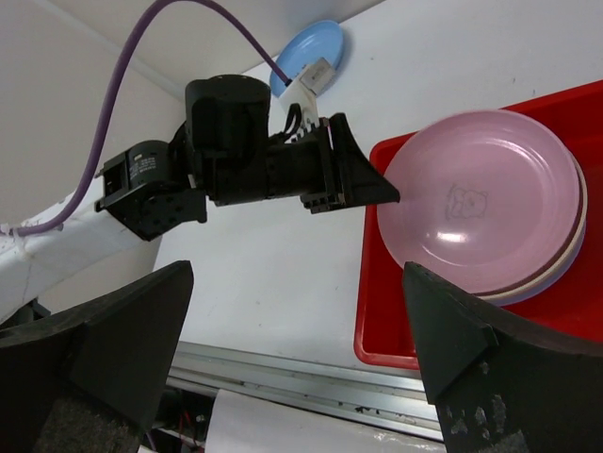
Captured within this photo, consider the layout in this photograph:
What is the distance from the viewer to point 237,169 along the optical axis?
13.04 inches

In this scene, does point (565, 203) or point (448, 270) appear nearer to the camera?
point (565, 203)

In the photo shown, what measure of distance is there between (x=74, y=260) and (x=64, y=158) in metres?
0.64

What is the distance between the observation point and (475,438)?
0.279 feet

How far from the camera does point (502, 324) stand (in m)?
0.08

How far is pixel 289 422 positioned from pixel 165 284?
1.572 feet

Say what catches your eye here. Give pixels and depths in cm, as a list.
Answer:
- blue plate [311, 52]: 82.1 cm

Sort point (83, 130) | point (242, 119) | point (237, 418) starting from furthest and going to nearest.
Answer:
point (83, 130) > point (237, 418) > point (242, 119)

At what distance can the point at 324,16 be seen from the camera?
79.9 cm

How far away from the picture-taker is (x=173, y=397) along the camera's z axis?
65.0 cm

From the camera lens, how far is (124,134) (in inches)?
37.63

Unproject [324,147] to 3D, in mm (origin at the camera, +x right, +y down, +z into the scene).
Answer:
(14, -74, 360)

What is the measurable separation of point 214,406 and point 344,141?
499mm

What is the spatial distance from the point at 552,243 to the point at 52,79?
100.8cm

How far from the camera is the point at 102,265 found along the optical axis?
0.86m

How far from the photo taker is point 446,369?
103mm

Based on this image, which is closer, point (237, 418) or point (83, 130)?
point (237, 418)

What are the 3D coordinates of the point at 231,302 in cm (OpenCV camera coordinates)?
(-14.7, 14.7, 69.3)
